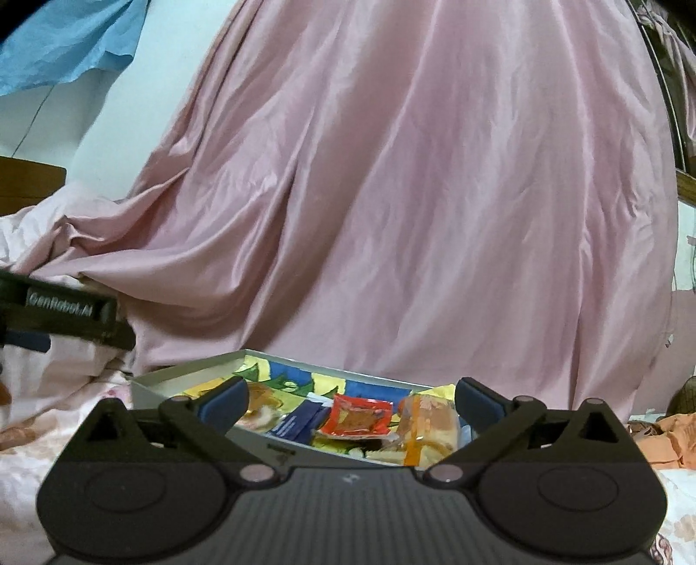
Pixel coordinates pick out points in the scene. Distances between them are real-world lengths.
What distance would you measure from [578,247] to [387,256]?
376mm

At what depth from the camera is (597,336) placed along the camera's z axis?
1.495 ft

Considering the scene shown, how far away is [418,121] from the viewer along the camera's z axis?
539 mm

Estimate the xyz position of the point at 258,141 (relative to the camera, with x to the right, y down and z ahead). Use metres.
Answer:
(-0.173, -0.296, 0.524)

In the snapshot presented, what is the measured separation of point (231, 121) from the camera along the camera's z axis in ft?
1.63

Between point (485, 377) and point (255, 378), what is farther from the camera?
point (485, 377)

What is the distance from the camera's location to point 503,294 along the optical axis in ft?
1.59

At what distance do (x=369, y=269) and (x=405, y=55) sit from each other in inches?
17.71

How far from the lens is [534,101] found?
1.340ft

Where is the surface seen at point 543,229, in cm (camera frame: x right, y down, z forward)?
(31.7, -12.0, 45.7)

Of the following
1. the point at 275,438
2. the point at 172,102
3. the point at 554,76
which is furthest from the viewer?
the point at 172,102

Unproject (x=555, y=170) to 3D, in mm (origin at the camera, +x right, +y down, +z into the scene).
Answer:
(346, -226, 436)

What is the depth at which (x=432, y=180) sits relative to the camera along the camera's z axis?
1.652ft

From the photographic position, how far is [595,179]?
47.5cm

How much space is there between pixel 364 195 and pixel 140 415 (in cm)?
55.7

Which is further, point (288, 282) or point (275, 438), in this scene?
point (288, 282)

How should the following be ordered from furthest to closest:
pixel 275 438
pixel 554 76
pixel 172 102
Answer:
pixel 172 102 > pixel 554 76 > pixel 275 438

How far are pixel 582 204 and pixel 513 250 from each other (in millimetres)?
217

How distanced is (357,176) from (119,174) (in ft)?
2.75

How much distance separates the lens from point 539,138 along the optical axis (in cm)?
41.9

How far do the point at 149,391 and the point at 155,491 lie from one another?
0.877ft

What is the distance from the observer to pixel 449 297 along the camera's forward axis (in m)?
0.49

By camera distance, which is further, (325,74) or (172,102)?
(172,102)
